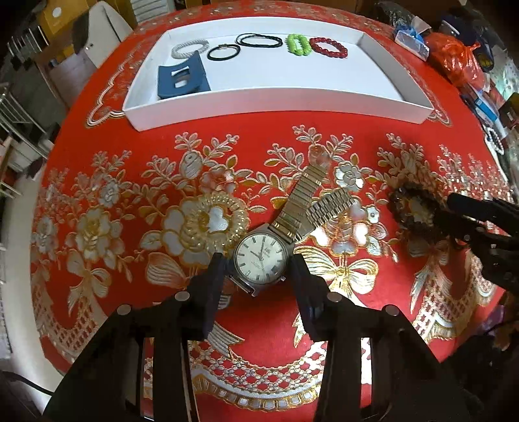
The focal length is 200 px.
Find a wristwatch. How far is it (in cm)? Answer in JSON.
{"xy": [337, 201], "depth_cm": 14.1}
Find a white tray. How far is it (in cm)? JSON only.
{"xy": [262, 80], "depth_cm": 17.9}
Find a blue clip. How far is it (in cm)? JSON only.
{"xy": [191, 68], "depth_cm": 15.1}
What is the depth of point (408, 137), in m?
0.166
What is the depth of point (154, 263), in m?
0.127
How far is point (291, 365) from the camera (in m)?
0.106
